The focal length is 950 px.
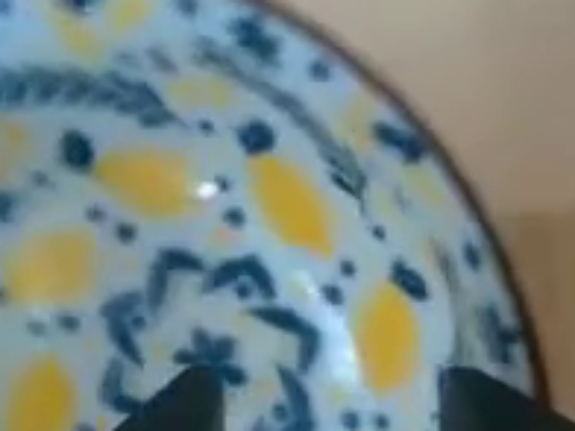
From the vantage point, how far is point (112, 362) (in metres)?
0.16

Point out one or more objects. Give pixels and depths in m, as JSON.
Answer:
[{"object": "yellow-blue floral bowl", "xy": [268, 341], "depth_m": 0.152}]

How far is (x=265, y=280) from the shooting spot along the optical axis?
0.483 ft

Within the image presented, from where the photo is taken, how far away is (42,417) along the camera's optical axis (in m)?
0.16

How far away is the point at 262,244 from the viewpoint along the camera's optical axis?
5.71 inches

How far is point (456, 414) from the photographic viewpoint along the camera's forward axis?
0.331 feet

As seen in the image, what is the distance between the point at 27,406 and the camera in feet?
0.52

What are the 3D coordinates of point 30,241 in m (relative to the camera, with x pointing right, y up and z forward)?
(-0.041, -0.004, 0.150)

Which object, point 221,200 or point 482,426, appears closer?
point 482,426

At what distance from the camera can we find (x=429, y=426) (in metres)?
0.14

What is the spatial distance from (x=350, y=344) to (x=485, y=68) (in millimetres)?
47

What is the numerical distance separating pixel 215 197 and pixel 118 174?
0.050 ft

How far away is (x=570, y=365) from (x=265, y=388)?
1.89 inches

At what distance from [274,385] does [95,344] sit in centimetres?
3.0

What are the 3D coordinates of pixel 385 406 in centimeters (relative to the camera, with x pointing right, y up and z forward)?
(1.5, -3.0, 14.8)

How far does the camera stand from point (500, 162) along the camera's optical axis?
0.15 meters
